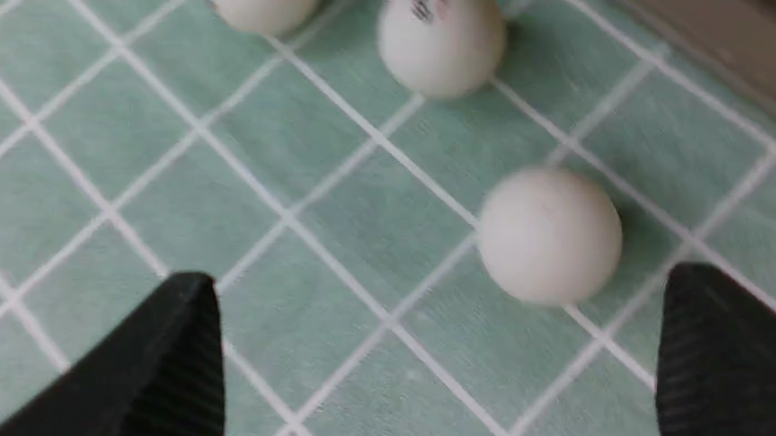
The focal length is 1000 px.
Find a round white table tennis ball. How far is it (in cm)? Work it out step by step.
Position in the image: (552, 229)
Edges: (479, 237), (622, 237)
Apparent span = 622 - 479 = 143 px
Physical span ~ 4.1 cm
Distance from the camera = focal length * physical span / apparent span = 1000 * 4.1 / 143 = 28.7 cm
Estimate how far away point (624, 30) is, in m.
0.345
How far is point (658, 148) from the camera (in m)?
0.324
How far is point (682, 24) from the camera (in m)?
0.245
